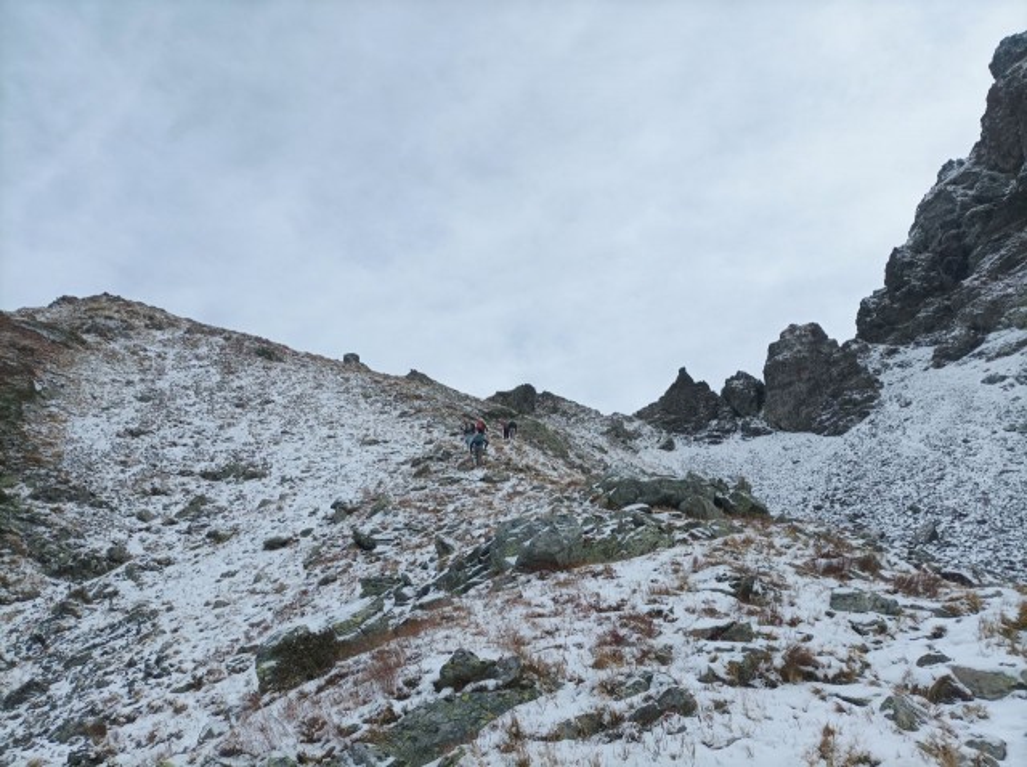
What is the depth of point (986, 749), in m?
6.164
